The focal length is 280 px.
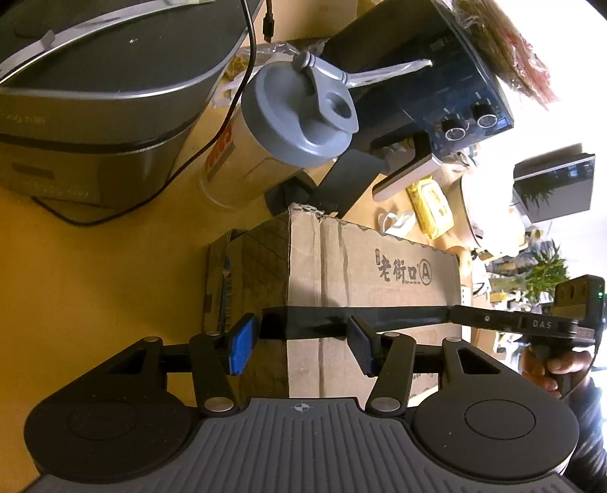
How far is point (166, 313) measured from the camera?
261 mm

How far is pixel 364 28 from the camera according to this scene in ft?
1.04

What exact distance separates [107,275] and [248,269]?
170 millimetres

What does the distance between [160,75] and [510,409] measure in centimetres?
17.7

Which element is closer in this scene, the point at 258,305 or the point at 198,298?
the point at 258,305

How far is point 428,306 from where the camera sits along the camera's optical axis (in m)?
0.22

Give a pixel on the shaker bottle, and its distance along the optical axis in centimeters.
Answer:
[281, 125], 16.7 centimeters

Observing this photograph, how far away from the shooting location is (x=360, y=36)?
0.32 m

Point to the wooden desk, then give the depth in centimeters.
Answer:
[95, 273], 22.3 centimeters

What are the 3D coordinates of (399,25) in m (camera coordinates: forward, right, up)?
(0.264, 0.131, 0.307)

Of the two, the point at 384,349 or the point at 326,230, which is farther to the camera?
the point at 326,230

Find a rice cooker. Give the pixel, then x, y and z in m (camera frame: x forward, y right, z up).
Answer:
[95, 114], at (0.091, -0.094, 0.065)

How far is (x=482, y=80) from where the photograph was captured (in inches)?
9.34

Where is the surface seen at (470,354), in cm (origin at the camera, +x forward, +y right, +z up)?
(8.0, 5.8, -3.4)

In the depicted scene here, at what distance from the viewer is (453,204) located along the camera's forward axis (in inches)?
23.27

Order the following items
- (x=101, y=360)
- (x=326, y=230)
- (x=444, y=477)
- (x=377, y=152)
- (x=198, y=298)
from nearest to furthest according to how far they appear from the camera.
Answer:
1. (x=444, y=477)
2. (x=326, y=230)
3. (x=101, y=360)
4. (x=198, y=298)
5. (x=377, y=152)

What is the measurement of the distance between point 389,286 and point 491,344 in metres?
0.98

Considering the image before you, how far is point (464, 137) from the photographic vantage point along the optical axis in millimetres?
336

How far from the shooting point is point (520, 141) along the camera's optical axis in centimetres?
88.5

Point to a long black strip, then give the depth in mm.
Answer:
[379, 317], 170 mm

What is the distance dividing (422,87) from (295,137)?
23.3 centimetres

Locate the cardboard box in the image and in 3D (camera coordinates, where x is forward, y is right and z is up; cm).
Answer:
(372, 273), at (17.0, 4.4, -1.1)
